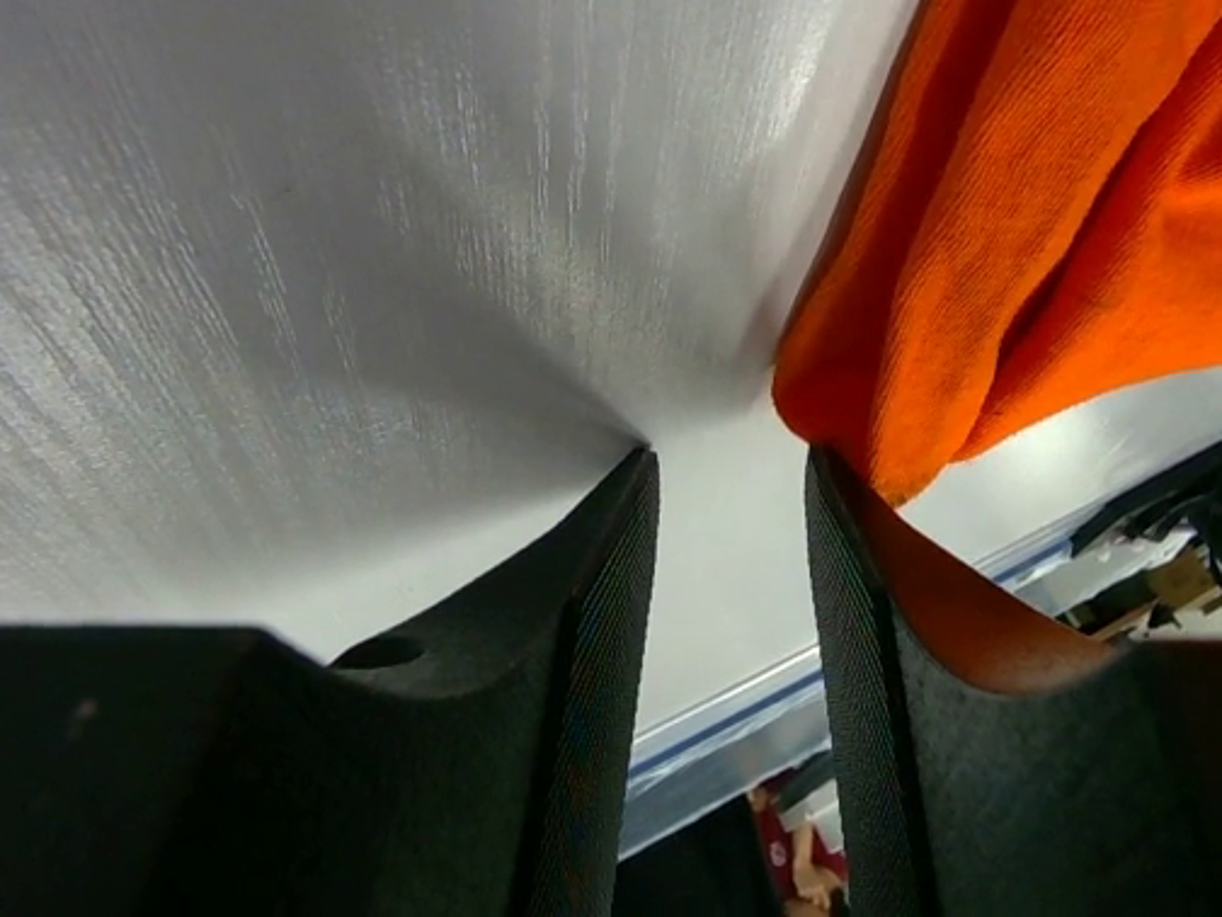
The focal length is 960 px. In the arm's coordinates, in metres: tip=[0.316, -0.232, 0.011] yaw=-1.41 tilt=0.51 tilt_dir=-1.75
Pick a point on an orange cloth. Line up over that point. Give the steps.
Orange cloth: pixel (1196, 127)
Where the gripper would land: (712, 438)
Error right in the picture ≈ 0.061 m
Error up in the picture ≈ 0.052 m
Picture right, in the arm's axes = (cos(yaw), sin(yaw)) = (cos(-1.41), sin(-1.41)) = (0.160, -0.987)
Picture up, in the arm's axes = (-sin(yaw), cos(yaw)) = (0.987, 0.160)
Move = error right · picture right + error up · picture up = 0.061 · (0.160, -0.987) + 0.052 · (0.987, 0.160) = (0.061, -0.052) m
New position = tip + move = (0.316, -0.232) + (0.061, -0.052) = (0.377, -0.284) m
Distance to move = √(0.061² + (-0.052)²) = 0.080 m
Lined up to begin with (within 0.02 m)? 0.080 ≥ 0.02, so no
